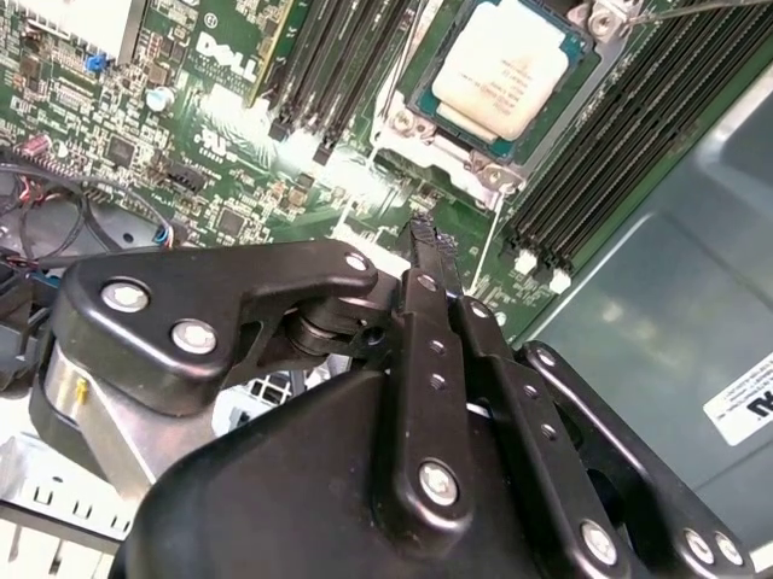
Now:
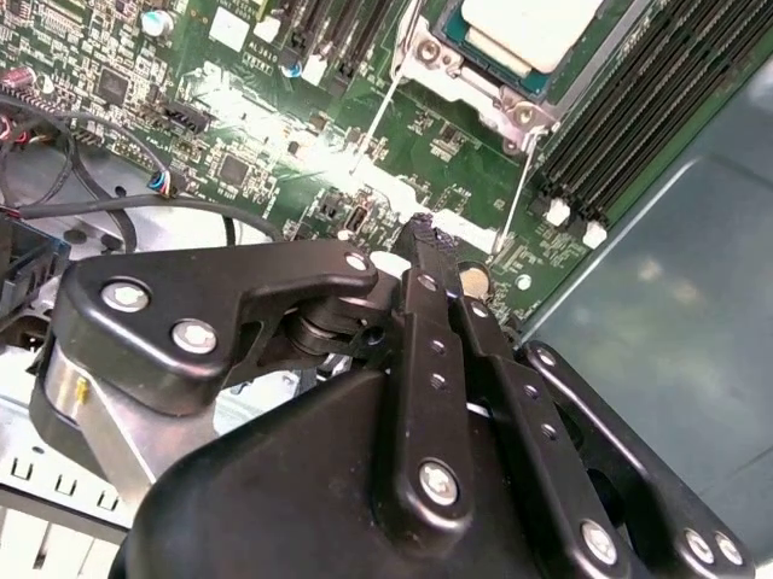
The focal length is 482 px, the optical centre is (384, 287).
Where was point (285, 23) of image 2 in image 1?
[274, 99]
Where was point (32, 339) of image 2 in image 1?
hidden
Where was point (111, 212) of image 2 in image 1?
hidden
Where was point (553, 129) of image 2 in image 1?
[520, 187]
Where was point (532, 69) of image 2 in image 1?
[497, 137]
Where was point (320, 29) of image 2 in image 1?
[306, 102]
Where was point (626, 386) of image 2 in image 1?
hidden
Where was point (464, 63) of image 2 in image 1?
[437, 131]
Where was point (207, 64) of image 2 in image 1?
[205, 131]
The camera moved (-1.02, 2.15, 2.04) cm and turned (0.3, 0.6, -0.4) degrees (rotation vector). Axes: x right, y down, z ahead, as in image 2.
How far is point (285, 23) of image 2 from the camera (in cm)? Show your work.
Match in image 1: (274, 99)
Lens distortion: small
Without the rotation = (274, 99) rotated by (-0.3, -0.6, 0.4) degrees = (270, 101)
Disparity in y = 101 - 23 = 78 px
Pixels from centre = 101 - 287 = -186 px
Depth = (focal length * move down - pixels from centre * move ahead) / disparity = (482 * 2.15 - (-186) * 2.04) / 78 = (1036.3 - (-379.44)) / 78 = 1415.74 / 78 = 18.2 cm
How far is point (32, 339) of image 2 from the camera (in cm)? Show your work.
Match in image 1: hidden, so can't triangulate
Depth by eye ≈ 19.7 cm
